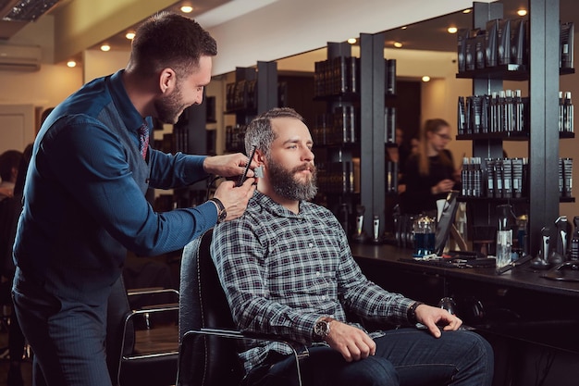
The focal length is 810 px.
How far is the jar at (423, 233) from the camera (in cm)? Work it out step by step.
Edges: (423, 214), (423, 257)
Real size ≈ 21.6 cm
Size in pixels = 257 - 214 = 43 px
Distance = focal length * real size / size in pixels = 810 * 21.6 / 43 = 406.9 cm
